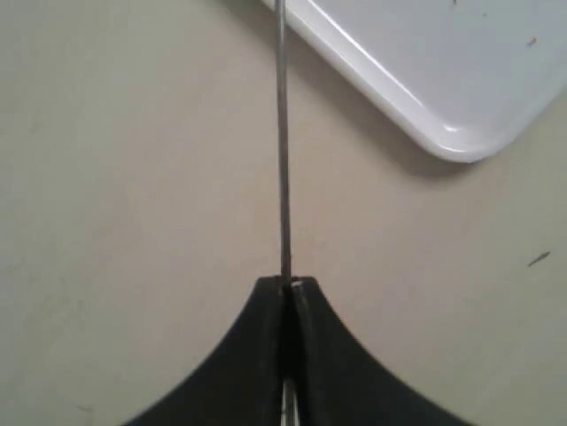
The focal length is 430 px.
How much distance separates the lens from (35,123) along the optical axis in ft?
0.788

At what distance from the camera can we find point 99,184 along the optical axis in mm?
246

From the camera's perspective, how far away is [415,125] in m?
0.226

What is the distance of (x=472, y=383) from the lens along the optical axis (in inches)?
10.40

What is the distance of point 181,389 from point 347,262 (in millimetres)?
190

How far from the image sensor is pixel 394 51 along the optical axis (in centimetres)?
22.4

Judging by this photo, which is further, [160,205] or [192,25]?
[160,205]

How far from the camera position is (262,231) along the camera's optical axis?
0.814 feet

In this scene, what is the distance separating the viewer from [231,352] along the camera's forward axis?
0.079 m

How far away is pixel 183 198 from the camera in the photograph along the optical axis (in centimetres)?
24.6

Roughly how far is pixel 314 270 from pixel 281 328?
159 millimetres

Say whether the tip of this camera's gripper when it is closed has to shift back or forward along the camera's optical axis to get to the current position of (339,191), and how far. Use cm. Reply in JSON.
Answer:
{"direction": "forward", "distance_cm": 12.3}

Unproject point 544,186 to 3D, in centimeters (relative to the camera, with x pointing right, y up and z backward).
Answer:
(14.3, 0.3, -23.9)

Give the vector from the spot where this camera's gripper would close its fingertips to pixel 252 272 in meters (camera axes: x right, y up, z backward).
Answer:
(-0.019, -0.014, -0.134)

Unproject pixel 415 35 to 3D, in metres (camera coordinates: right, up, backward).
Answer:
(0.067, 0.079, -0.222)

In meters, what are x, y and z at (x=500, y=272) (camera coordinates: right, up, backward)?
(0.124, -0.045, -0.250)

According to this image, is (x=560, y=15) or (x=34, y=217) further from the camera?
(x=34, y=217)

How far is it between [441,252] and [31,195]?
23.4 cm

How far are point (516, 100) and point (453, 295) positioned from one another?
0.368ft

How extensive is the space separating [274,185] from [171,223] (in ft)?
0.207

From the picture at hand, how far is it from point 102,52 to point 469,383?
0.281 meters

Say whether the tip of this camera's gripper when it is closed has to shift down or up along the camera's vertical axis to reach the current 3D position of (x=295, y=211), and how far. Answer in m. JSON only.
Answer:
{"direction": "up", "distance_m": 0.021}

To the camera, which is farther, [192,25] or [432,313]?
[432,313]

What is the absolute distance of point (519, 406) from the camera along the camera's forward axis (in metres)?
0.266

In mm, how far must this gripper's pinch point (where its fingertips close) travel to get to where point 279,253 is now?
131
